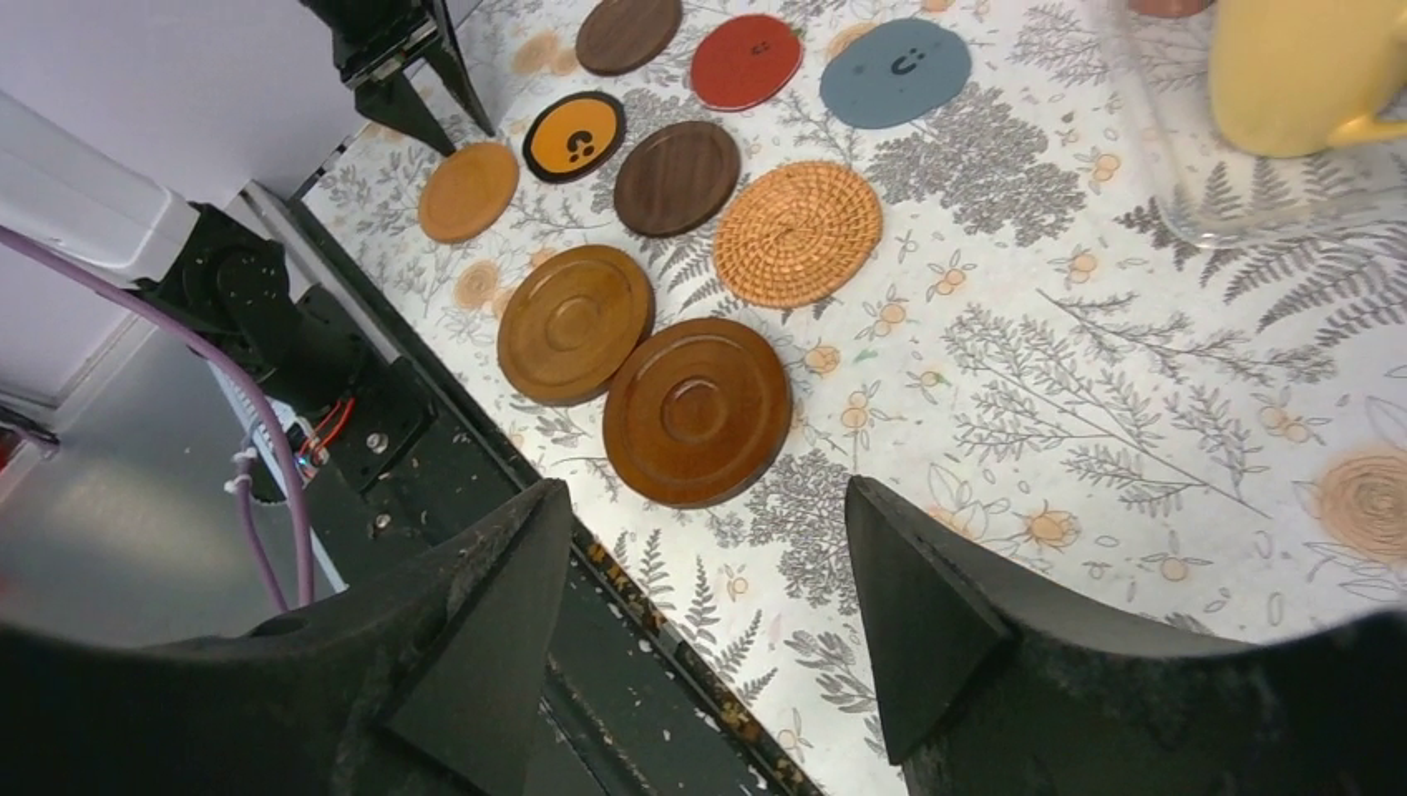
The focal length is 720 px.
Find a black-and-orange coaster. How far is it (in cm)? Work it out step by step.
Location: (573, 140)
Opposite edges: (535, 175), (612, 97)
Apparent span = √((612 - 535)² + (175 - 97)²) = 110 px
Actual span ≈ 8.1 cm
Depth = focal length · actual span / apparent span = 720 · 8.1 / 110 = 53.0 cm
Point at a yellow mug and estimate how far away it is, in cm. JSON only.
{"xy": [1306, 73], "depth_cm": 28.1}
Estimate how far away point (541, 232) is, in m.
0.51
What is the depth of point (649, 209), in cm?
46.6
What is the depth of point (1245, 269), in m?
0.32
